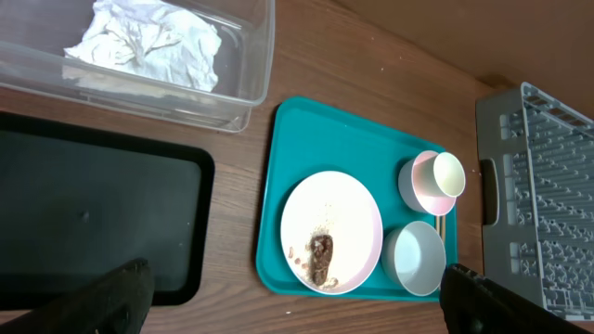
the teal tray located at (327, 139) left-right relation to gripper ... Right.
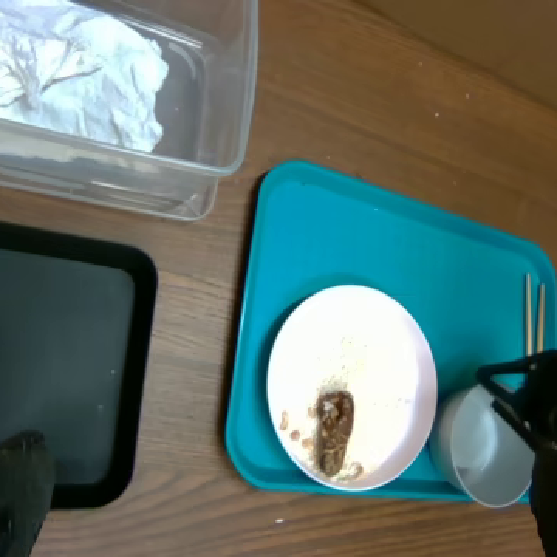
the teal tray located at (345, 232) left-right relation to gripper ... Right.
